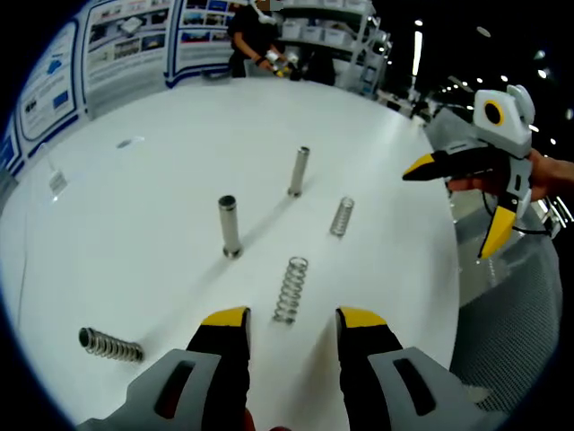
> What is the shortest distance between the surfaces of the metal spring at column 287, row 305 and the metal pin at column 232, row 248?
~4.0 cm
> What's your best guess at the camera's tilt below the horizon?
~46°
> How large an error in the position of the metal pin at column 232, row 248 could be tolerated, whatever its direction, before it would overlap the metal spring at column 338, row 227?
~8.8 cm
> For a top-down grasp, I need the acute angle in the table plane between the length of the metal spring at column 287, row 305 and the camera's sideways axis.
~75°
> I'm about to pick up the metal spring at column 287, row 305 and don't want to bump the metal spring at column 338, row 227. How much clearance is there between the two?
~4.4 cm
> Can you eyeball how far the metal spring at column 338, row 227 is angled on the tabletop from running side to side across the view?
~65°
